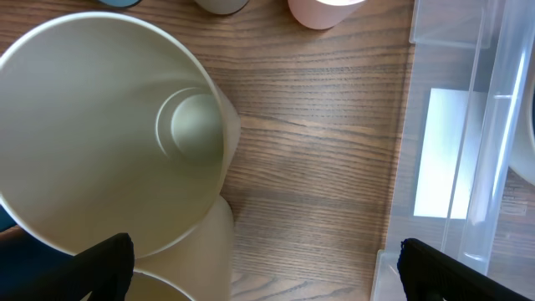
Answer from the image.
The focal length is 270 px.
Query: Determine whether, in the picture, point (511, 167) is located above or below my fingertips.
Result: In the picture, point (511, 167) is above the fingertips.
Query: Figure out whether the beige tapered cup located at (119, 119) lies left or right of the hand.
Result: Left!
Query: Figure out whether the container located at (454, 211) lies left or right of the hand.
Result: Right!
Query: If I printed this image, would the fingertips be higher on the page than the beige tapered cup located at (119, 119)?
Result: No.
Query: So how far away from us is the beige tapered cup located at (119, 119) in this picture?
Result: Depth: 180 mm.
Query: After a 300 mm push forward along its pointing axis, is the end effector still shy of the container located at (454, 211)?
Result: No.
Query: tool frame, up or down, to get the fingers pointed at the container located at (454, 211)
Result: It's down.
